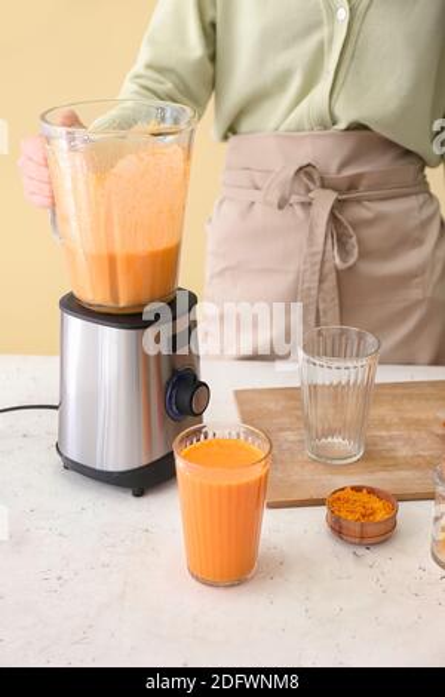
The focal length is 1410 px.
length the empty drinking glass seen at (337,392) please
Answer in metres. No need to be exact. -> A ruler laid along the empty drinking glass seen at (337,392) would read about 0.14 metres.
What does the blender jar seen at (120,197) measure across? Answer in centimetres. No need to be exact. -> Width-wise, the blender jar seen at (120,197) comes in at 12 centimetres.
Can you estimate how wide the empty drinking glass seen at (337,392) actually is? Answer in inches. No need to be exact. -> The physical width of the empty drinking glass seen at (337,392) comes out to 3 inches.
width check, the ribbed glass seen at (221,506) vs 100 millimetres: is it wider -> No
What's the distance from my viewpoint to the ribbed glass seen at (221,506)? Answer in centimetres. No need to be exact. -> The distance between the lens and the ribbed glass seen at (221,506) is 120 centimetres.
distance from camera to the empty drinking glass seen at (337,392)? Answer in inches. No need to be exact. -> The empty drinking glass seen at (337,392) appears at a camera distance of 55 inches.
